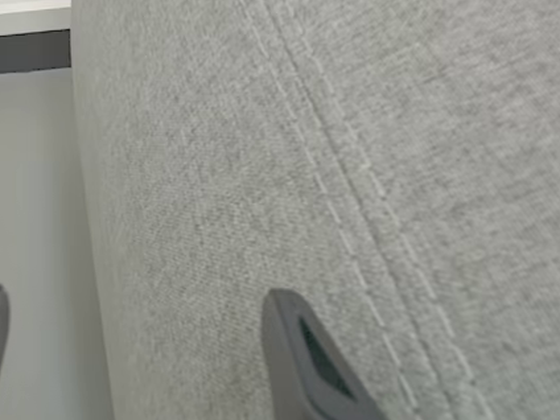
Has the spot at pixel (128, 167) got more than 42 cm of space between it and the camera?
no
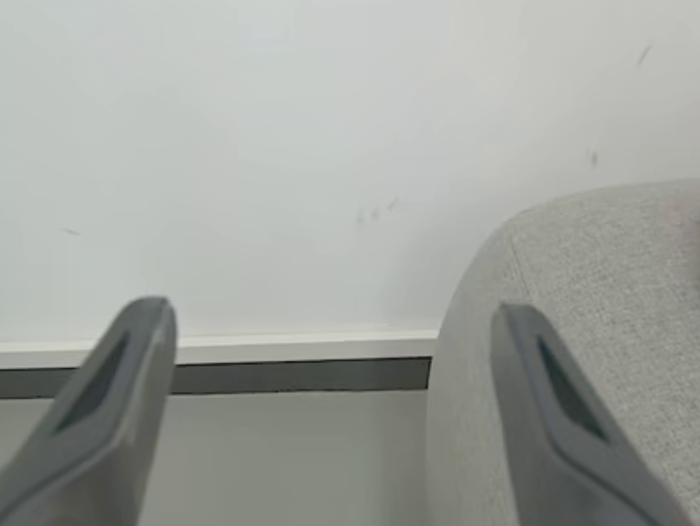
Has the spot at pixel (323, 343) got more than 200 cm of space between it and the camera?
no
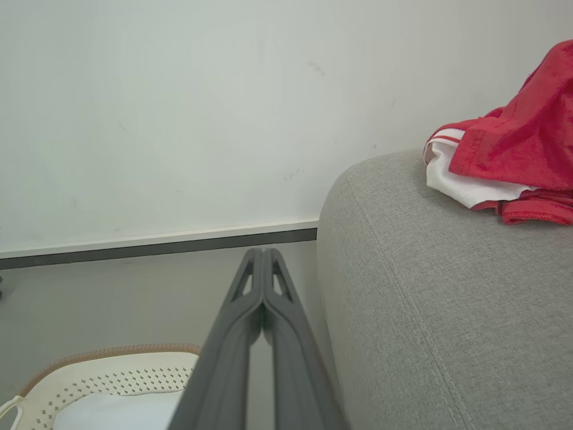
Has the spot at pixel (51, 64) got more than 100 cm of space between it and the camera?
no
